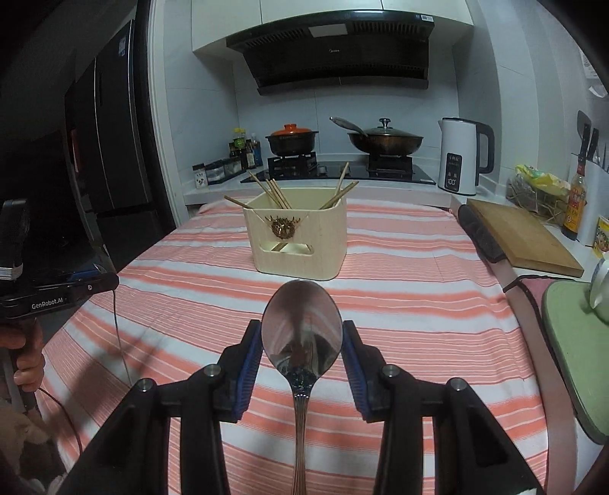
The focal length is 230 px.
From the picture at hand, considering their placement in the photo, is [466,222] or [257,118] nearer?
[466,222]

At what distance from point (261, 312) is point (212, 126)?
108.6 centimetres

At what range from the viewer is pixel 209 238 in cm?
59.2

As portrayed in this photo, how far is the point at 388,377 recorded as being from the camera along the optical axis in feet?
0.228

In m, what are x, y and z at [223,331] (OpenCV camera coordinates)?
(-0.110, 0.097, 0.311)

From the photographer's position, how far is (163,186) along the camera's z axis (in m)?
0.818

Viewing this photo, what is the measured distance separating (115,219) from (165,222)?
0.543 meters

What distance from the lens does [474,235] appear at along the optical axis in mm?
414

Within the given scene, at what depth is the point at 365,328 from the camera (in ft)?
0.958

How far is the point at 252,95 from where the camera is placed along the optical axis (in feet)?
3.608

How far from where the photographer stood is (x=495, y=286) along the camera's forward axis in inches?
11.78

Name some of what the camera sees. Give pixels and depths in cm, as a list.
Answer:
- white kettle (463, 156): 52.1 cm
- larger spoon (302, 323): 11.7 cm

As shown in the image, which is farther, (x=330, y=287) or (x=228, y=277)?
(x=228, y=277)

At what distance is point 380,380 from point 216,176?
1.072 m

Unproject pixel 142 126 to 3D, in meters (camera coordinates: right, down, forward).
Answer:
(-0.654, -0.565, 0.681)

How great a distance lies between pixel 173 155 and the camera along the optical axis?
796mm

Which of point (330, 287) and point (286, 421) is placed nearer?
point (286, 421)

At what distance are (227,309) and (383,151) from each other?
2.582 ft
